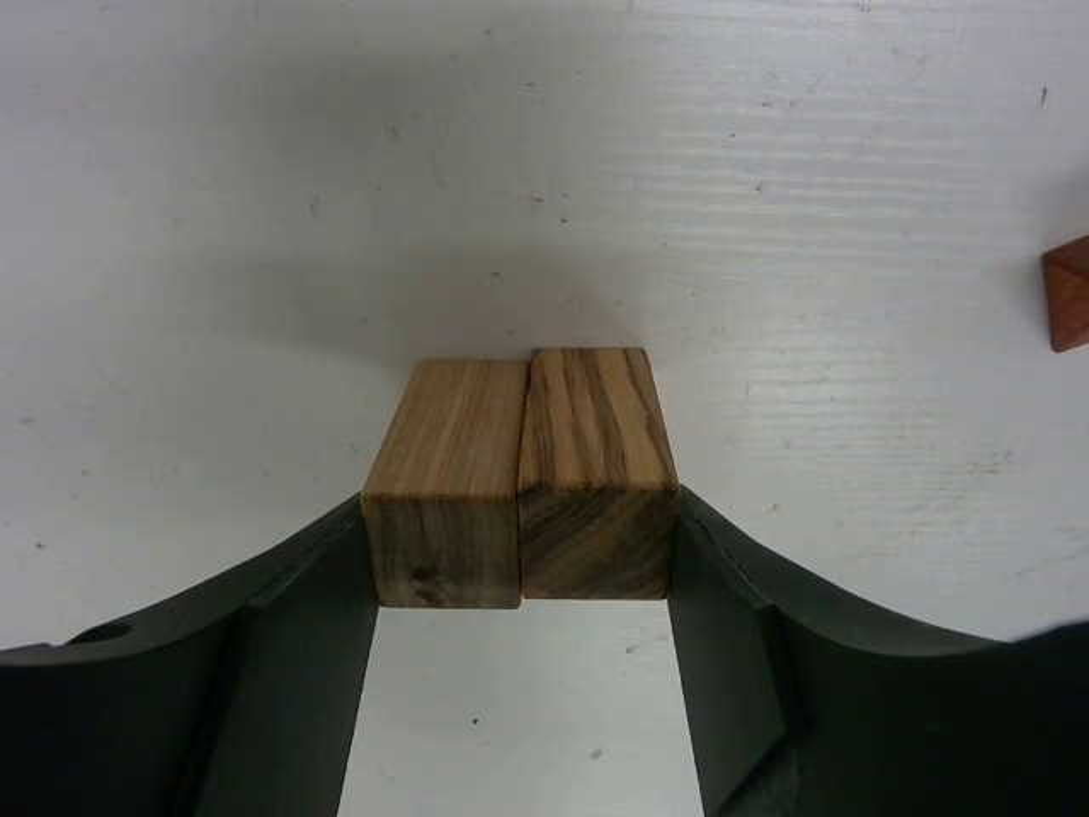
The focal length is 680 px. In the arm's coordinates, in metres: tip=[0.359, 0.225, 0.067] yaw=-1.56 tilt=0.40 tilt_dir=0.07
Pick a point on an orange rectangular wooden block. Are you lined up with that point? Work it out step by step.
Orange rectangular wooden block: pixel (439, 492)
Going straight down, the gripper lands at: (524, 500)
Offset right in the image ≈ -0.014 m
Offset up in the image ≈ 0.015 m
Image right, in the arm's axes = (cos(yaw), sin(yaw)) = (cos(-1.56), sin(-1.56)) = (0.011, -1.000)
Image up, in the arm's axes = (-sin(yaw), cos(yaw)) = (1.000, 0.011)
Move = offset right × image right + offset up × image up = -0.014 × (0.011, -1.000) + 0.015 × (1.000, 0.011) = (0.015, 0.014) m
Goal = tip + move = (0.359, 0.225) + (0.015, 0.014) = (0.374, 0.239) m
Length of the move = √(0.015² + 0.014²) = 0.021 m
Lined up (within 0.02 m)? 0.021 ≥ 0.02, so no
